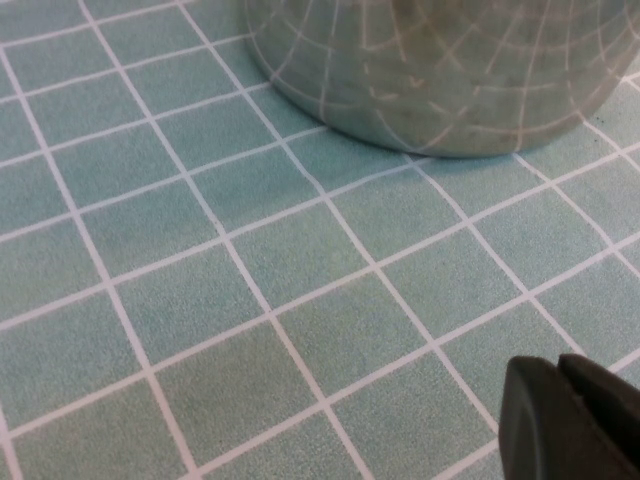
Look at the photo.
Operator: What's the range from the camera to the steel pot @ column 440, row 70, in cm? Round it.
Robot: 26 cm.
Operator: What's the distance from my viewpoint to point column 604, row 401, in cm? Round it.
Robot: 9 cm.
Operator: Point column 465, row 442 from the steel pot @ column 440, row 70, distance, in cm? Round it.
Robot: 15 cm.
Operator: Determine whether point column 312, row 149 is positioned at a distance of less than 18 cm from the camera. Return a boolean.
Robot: False
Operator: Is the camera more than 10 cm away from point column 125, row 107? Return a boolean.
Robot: True
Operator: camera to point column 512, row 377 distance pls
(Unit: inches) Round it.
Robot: 4 in.
